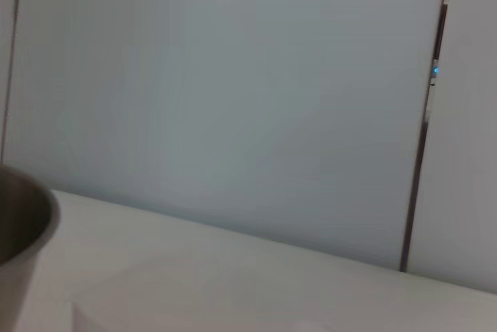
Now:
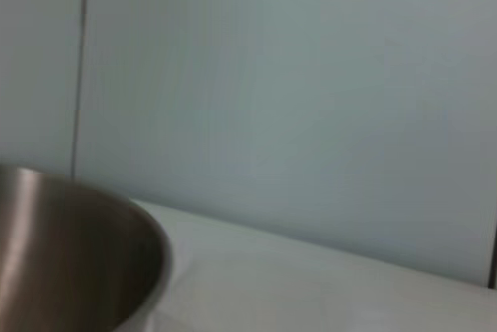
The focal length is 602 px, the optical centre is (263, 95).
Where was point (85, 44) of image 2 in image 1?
[17, 40]
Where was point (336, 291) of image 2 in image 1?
[255, 279]
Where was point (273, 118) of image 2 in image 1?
[203, 115]
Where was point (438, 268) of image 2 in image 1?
[354, 257]
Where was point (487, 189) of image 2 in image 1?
[399, 182]
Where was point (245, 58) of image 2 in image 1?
[175, 56]
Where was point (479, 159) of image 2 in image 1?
[392, 154]
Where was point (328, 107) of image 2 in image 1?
[255, 104]
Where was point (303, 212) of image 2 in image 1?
[230, 206]
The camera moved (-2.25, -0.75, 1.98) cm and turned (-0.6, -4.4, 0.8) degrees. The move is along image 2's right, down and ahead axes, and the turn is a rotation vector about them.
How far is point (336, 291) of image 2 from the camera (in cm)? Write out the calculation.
Same point in image 1: (255, 279)
Lens distortion: small
Without the rotation = (255, 279) rotated by (0.6, 4.4, -0.8) degrees = (304, 272)
Shift in x = 304 - 336 = -32 px
Pixels from centre = 304 - 263 = 41 px
Depth = (focal length * move right - pixels from centre * move ahead) / shift = (602 * (-2.25) - 41 * 1.98) / (-32) = (-1354.5 - 81.18) / (-32) = -1435.68 / (-32) = 44.9 cm
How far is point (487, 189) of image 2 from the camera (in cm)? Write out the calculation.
Same point in image 1: (399, 182)
Lens distortion: small
Without the rotation = (399, 182) rotated by (0.6, 4.4, -0.8) degrees = (450, 175)
Shift in x = 450 - 487 = -37 px
Pixels from centre = 450 - 263 = 187 px
Depth = (focal length * move right - pixels from centre * move ahead) / shift = (602 * (-2.25) - 187 * 1.98) / (-37) = (-1354.5 - 370.26) / (-37) = -1724.76 / (-37) = 46.6 cm
